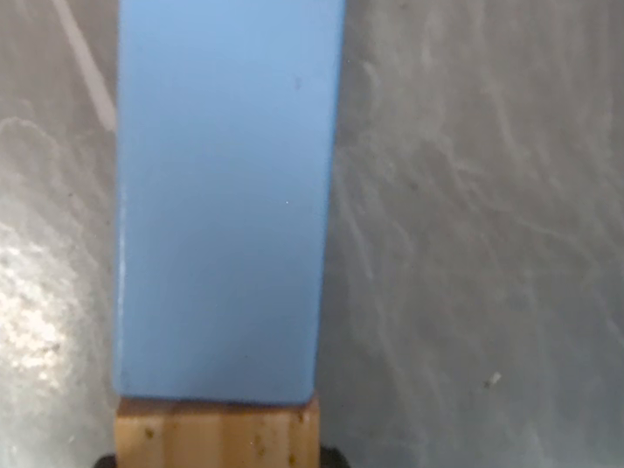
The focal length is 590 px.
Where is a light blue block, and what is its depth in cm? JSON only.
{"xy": [229, 52], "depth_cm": 7.5}
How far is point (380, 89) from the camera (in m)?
0.091
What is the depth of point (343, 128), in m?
0.092
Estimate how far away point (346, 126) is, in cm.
9.1
